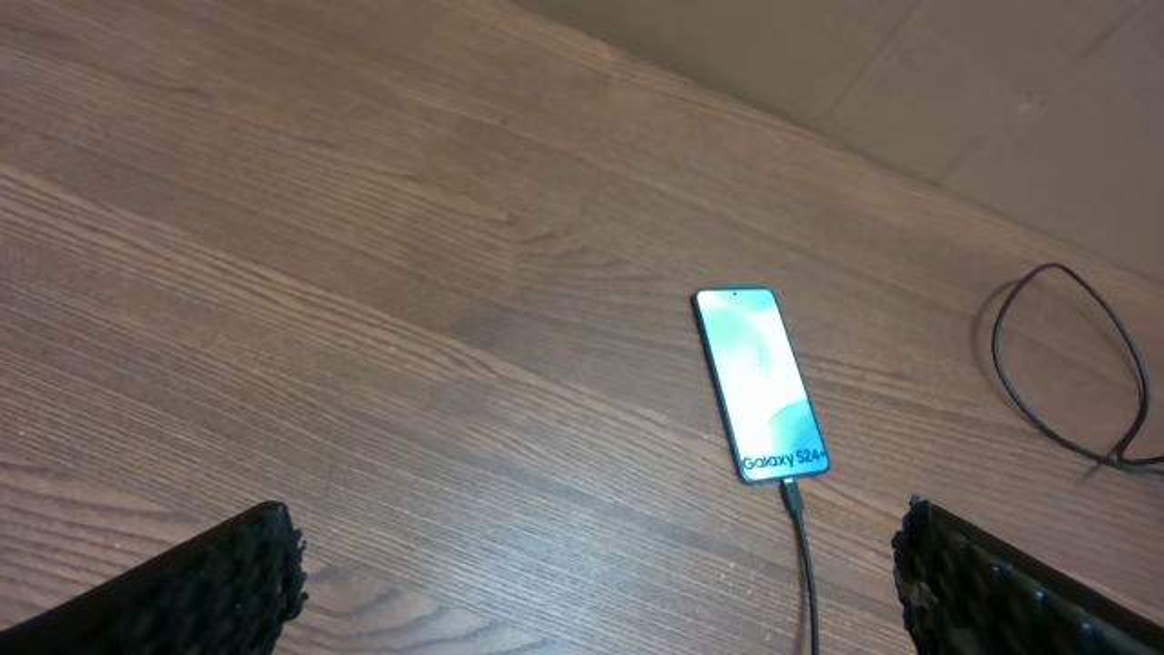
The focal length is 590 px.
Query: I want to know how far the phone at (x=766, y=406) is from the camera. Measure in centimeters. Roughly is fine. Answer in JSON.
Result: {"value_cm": 45}
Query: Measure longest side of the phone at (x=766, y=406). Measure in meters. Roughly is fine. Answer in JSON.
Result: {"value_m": 0.15}
